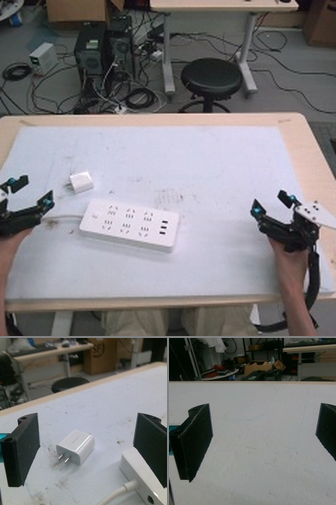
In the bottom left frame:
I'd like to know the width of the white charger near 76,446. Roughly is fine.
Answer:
Approximately 58 mm
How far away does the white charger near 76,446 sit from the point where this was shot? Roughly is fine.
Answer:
Approximately 238 mm
